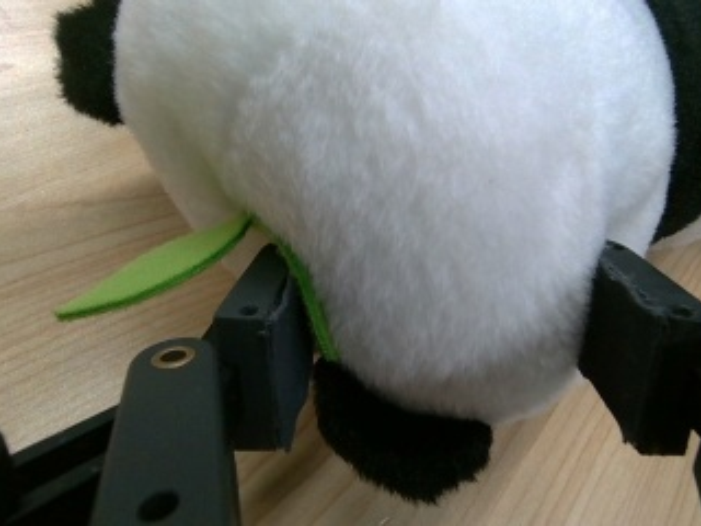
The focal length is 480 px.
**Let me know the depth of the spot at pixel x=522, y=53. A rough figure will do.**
Its depth is about 3 inches.

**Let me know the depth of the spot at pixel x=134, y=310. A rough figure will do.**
Its depth is about 5 inches.

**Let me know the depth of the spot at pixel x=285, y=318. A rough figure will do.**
Its depth is about 3 inches.

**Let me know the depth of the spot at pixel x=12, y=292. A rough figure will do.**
Its depth is about 5 inches.

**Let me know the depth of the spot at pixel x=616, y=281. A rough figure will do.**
Its depth is about 3 inches.

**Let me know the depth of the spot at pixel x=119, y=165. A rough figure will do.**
Its depth is about 6 inches.

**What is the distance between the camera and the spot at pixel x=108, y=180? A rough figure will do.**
6 inches.

